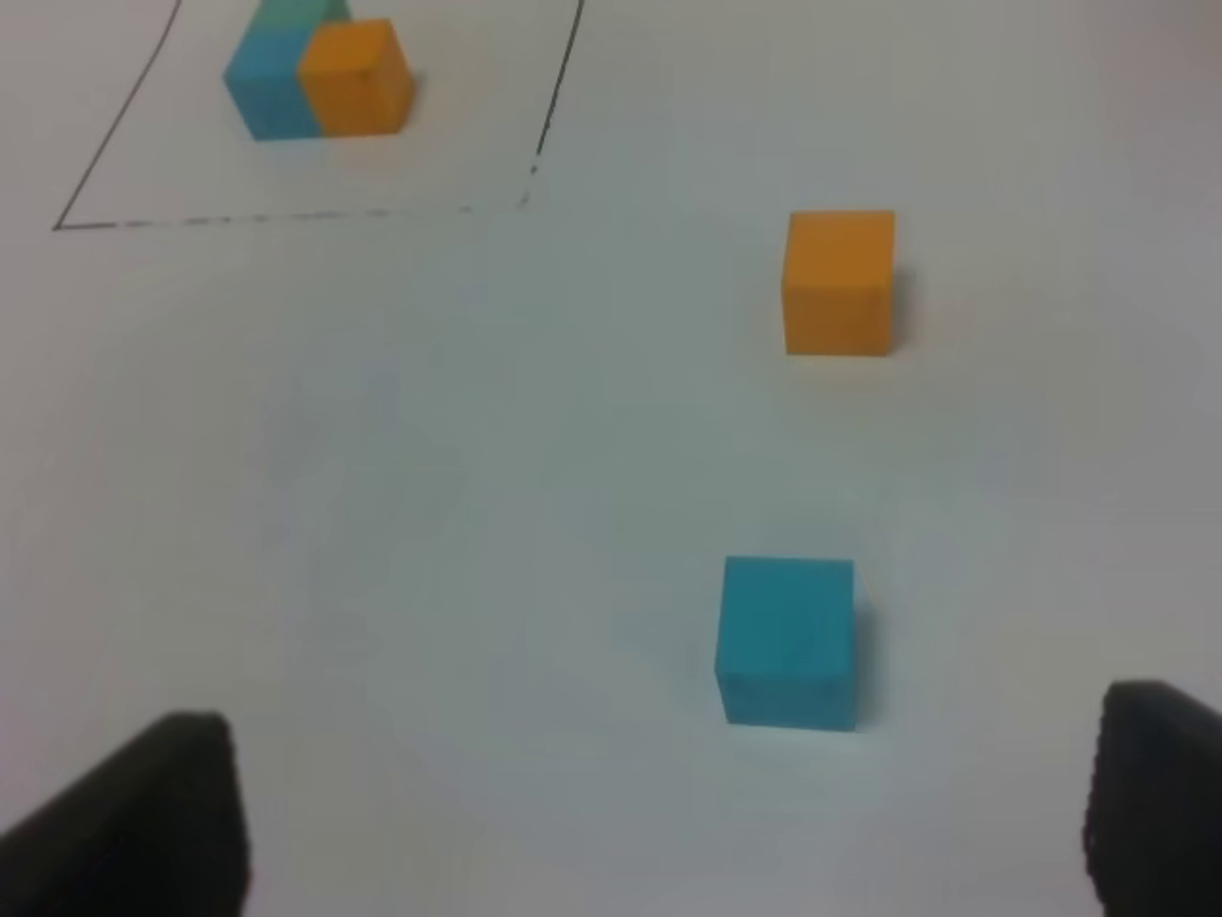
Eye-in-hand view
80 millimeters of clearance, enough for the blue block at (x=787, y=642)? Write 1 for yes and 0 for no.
1
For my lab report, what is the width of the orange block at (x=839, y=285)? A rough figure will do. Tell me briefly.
The orange block at (x=839, y=285) measures 40 millimeters across.
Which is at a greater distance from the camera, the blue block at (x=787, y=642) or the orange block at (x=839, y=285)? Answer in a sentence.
Looking at the blue block at (x=787, y=642) and the orange block at (x=839, y=285), the one further back is the orange block.
